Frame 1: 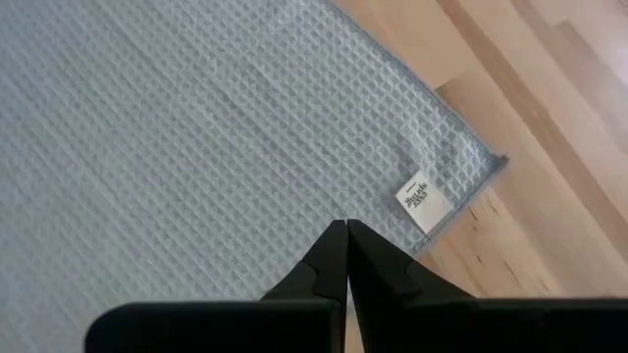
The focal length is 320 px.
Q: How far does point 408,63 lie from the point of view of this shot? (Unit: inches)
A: 8.6 in
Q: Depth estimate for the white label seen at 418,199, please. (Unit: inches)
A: 7.9 in
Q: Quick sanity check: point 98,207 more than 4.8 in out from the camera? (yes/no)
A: yes
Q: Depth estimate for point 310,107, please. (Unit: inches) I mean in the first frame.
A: 8.3 in
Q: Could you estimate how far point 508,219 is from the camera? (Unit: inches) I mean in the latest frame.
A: 7.9 in
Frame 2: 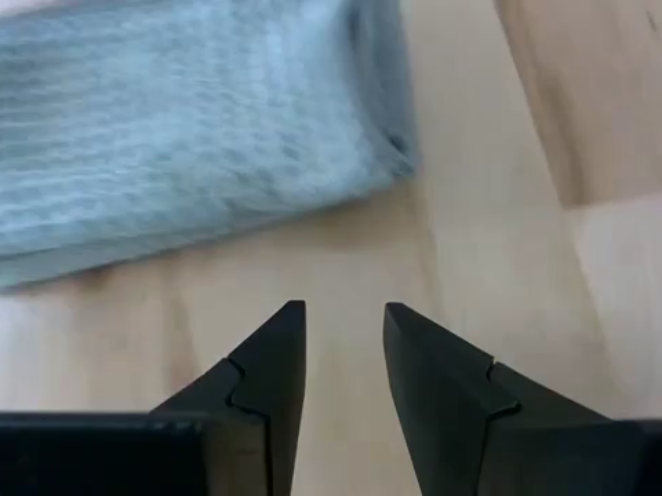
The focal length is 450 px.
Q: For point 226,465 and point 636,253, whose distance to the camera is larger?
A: point 636,253
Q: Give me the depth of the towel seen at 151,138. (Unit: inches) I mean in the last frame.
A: 5.6 in
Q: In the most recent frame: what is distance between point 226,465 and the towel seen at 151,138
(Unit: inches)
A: 5.0 in
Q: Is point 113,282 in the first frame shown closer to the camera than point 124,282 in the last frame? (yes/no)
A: no
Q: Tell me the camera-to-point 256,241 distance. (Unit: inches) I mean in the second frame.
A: 5.9 in
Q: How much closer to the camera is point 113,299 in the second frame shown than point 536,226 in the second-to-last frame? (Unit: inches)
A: 1.9 in
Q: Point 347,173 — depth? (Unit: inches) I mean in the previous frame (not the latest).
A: 8.0 in
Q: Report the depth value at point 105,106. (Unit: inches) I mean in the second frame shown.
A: 5.9 in
